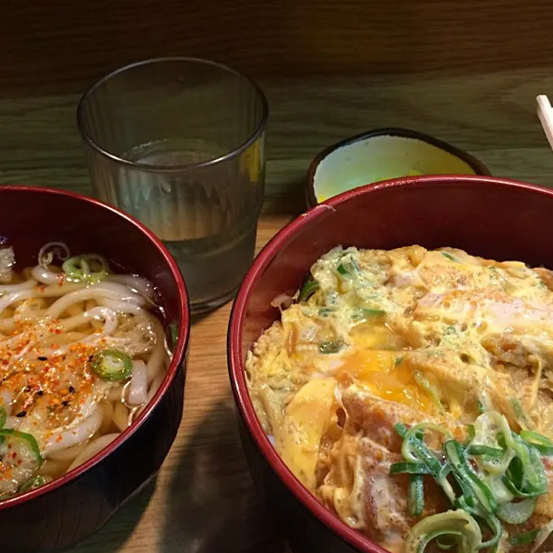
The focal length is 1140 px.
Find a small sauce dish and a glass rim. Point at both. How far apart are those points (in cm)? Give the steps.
Small sauce dish: at (385, 161), depth ≈ 51.6 cm
Glass rim: at (173, 167), depth ≈ 43.0 cm
Offset in the image plane ≈ 9.1 cm
Depth offset = 51.6 - 43.0 = 8.6 cm
Straight-line distance = sqrt(offset in the image plane^2 + depth offset^2) = sqrt(9.1^2 + 8.6^2) = 12.5 cm
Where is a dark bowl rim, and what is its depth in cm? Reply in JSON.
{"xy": [387, 132], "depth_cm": 50.9}
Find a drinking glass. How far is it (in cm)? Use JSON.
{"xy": [182, 163], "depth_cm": 49.2}
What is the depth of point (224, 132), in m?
0.497
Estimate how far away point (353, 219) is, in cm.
41.3
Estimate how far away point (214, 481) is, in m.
0.418
